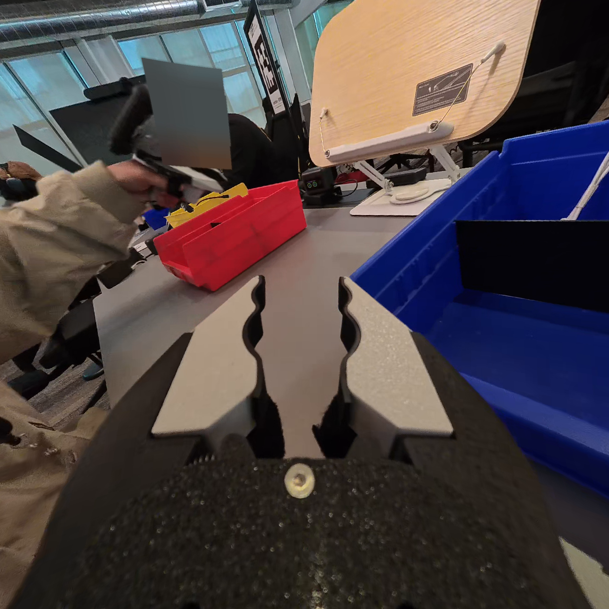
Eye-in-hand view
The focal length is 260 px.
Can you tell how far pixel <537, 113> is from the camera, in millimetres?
1228 millimetres

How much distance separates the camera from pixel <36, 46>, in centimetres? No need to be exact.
337 centimetres

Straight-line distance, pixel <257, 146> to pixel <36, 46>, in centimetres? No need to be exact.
467 centimetres

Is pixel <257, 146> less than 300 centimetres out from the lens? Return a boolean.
true

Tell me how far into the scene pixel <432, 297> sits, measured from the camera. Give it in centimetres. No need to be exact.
23 centimetres

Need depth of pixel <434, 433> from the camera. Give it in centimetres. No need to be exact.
6 centimetres

